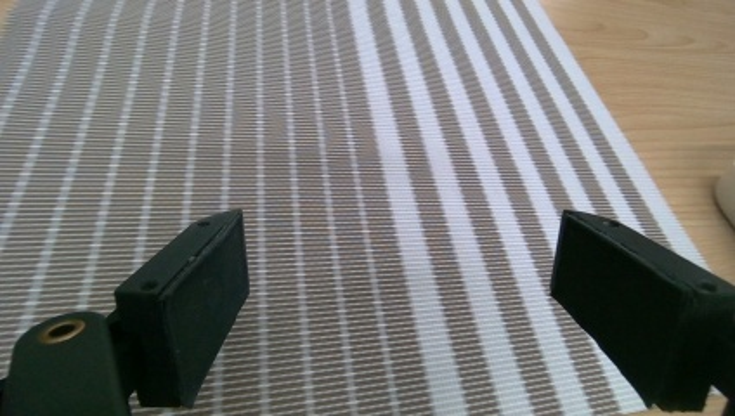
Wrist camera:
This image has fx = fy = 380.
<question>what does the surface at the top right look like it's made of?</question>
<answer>It looks like light wood or a wood-grain laminate.</answer>
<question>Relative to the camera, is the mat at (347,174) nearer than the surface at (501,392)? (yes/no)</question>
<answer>no</answer>
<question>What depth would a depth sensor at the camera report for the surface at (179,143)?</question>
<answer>5.7 inches</answer>
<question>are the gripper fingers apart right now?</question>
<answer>yes, they're apart</answer>
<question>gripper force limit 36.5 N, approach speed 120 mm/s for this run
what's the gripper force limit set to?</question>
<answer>36.5 N</answer>
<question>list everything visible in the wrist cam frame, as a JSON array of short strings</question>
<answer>["striped mat", "wooden surface", "two dark gripper fingers", "pale object cut off at the right edge"]</answer>
